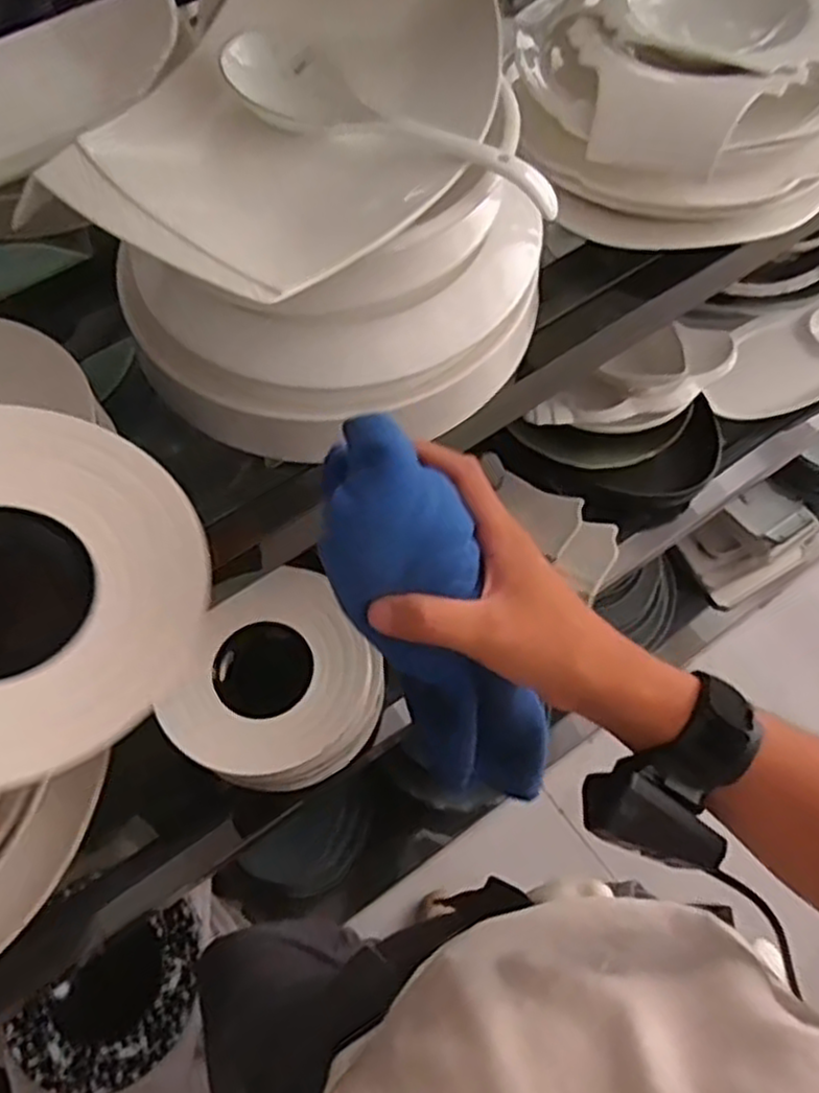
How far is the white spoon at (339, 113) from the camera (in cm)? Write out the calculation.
Edges: (221, 52), (554, 220)
Real size across the line of sight: about 22.1 cm
Size in pixels = sqrt((554 - 221)^2 + (220 - 52)^2) = 373 px
Focal length: about 760 px
Depth = focal length * real size / size in pixels = 760 * 22.1 / 373 = 45.0 cm
